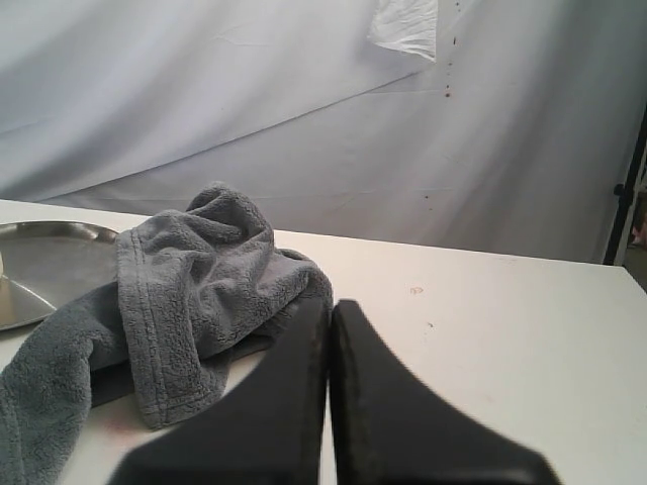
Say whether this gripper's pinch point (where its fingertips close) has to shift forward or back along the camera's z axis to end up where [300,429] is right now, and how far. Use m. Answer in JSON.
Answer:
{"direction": "back", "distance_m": 0.058}

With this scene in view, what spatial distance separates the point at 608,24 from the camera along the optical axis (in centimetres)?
106.5

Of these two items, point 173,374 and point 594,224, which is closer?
point 173,374

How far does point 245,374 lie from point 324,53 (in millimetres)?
857

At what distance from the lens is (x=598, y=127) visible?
3.742ft

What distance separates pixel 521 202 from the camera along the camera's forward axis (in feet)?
4.003

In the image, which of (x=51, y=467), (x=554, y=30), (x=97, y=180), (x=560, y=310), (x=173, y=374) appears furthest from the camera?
(x=97, y=180)

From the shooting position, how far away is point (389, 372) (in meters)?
0.083

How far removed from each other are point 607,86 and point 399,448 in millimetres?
1262

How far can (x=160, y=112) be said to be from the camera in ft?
3.883

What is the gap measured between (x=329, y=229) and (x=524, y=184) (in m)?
0.487

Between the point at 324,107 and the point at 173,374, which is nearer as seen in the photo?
the point at 173,374

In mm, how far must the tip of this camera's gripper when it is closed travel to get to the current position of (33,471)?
282

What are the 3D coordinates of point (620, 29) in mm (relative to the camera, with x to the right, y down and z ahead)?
(631, -408, 1066)

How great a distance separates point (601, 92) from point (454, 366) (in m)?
0.923

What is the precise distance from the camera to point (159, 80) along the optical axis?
45.46 inches

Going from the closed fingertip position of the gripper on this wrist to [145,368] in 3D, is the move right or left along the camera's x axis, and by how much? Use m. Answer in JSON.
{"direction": "left", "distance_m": 0.133}

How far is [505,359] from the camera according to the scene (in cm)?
47.3

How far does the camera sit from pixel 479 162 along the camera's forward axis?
3.921 ft

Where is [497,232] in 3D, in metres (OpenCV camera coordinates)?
(0.439, 0.027, 1.251)

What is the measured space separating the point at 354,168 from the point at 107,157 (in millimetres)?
608

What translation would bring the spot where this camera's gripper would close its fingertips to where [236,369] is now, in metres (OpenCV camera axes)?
(-0.078, 0.096, 0.321)

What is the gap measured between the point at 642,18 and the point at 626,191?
14.65 inches

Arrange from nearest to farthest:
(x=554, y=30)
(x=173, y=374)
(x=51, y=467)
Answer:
(x=51, y=467)
(x=173, y=374)
(x=554, y=30)

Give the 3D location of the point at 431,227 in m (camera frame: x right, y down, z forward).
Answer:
(0.275, 0.015, 1.264)

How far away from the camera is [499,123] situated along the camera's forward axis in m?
1.161

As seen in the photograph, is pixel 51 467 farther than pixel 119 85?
No
